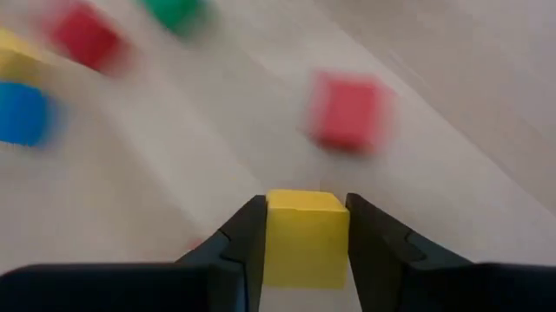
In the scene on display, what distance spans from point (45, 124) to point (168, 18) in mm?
112

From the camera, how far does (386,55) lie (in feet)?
0.497

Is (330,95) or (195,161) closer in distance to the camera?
(330,95)

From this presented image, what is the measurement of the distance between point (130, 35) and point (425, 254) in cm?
21.1

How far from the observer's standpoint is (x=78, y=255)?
18.1cm

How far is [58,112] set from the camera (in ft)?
0.639

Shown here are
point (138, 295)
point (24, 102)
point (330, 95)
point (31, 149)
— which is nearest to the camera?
point (138, 295)

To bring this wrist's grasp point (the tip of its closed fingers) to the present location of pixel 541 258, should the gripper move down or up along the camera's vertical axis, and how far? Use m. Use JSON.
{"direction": "down", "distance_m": 0.028}

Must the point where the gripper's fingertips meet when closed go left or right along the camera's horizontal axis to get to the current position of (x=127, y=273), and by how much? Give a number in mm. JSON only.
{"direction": "left", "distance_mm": 30}

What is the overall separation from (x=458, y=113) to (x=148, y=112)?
0.178 metres

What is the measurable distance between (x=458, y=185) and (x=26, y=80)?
0.923ft

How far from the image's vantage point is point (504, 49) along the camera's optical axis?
0.457ft

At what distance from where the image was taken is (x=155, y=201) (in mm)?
172

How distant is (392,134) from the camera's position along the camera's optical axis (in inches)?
5.78

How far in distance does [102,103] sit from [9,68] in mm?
62

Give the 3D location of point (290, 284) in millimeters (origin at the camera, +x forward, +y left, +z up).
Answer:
(99, -4, -45)

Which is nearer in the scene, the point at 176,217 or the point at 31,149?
the point at 176,217

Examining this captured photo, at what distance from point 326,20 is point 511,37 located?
9.3cm

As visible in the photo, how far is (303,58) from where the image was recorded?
16.1 centimetres

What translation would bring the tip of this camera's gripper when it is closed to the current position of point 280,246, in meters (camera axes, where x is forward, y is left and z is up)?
(-0.011, 0.010, -0.012)

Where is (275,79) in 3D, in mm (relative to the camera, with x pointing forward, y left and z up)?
(163, 2, 46)

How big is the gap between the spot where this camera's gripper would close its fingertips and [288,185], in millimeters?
47

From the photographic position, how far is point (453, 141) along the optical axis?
140 mm

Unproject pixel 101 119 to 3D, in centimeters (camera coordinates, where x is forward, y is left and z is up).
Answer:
(18.7, 11.9, 2.6)

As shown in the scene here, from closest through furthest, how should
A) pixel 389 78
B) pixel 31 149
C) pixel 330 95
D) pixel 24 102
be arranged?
1. pixel 330 95
2. pixel 389 78
3. pixel 24 102
4. pixel 31 149

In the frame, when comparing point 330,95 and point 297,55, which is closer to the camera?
point 330,95

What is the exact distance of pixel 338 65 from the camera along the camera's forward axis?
0.156 m
